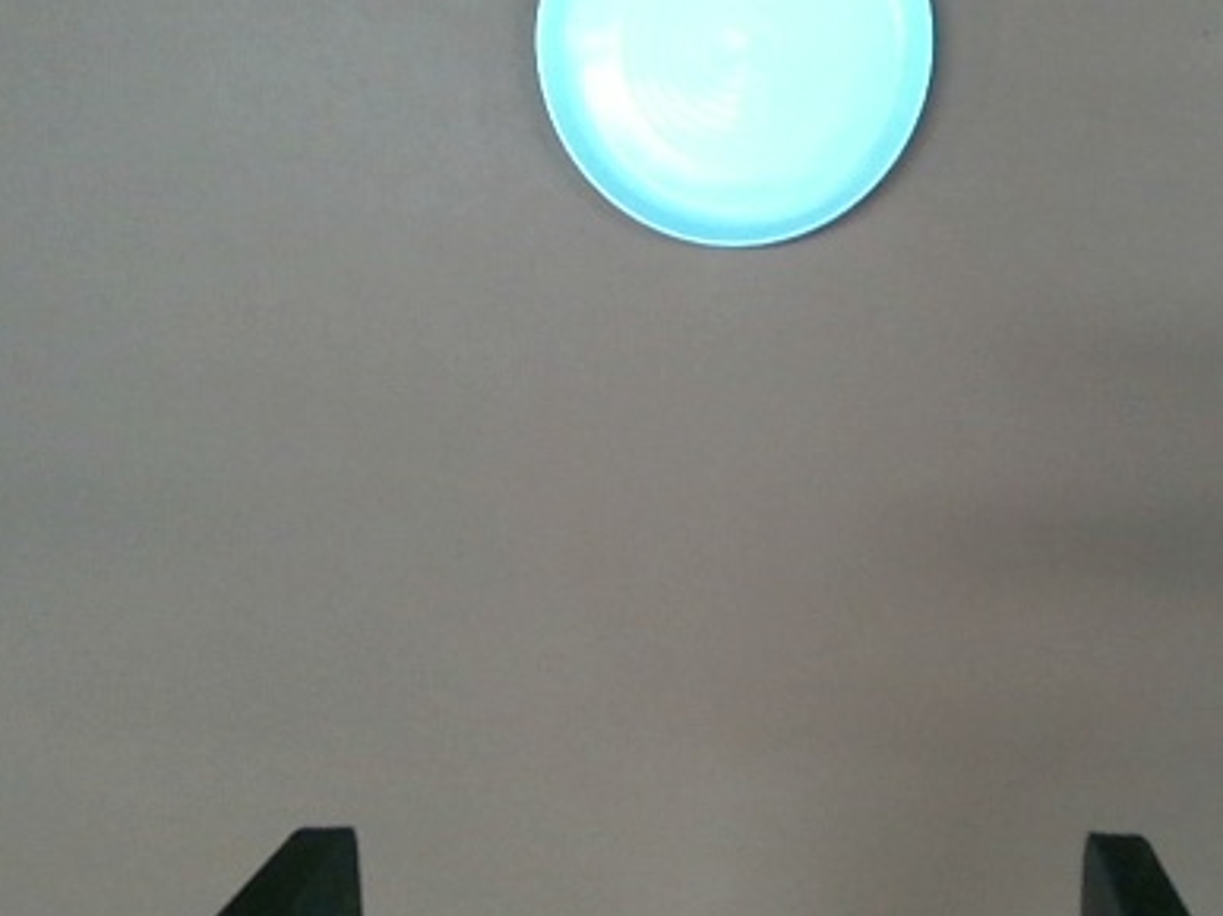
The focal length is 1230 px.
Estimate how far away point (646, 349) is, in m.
0.61
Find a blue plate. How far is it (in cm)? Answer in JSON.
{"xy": [734, 30], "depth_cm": 57.6}
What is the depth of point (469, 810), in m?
0.67
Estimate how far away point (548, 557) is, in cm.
63.9
